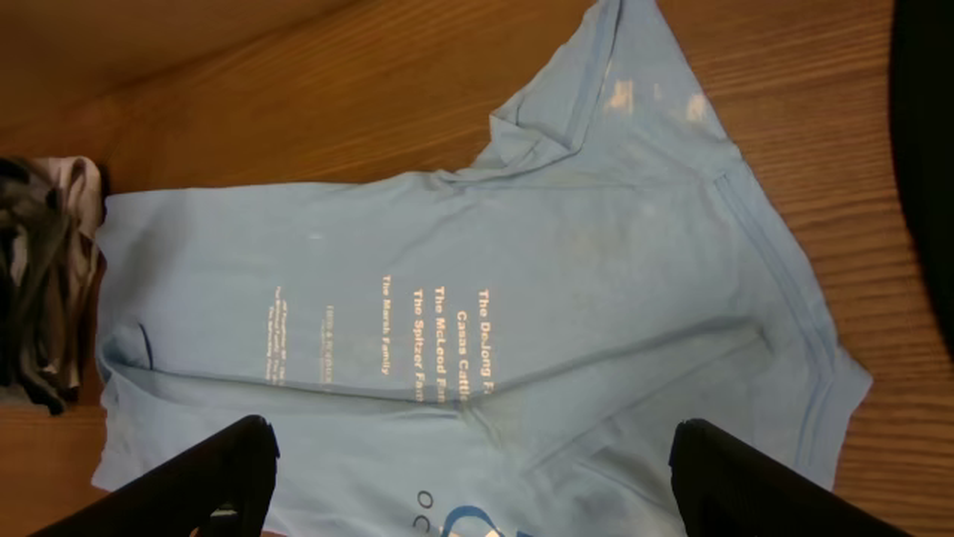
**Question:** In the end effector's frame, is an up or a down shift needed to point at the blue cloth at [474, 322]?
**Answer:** down

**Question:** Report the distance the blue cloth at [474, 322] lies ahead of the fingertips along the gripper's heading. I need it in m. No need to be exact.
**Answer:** roughly 0.27 m

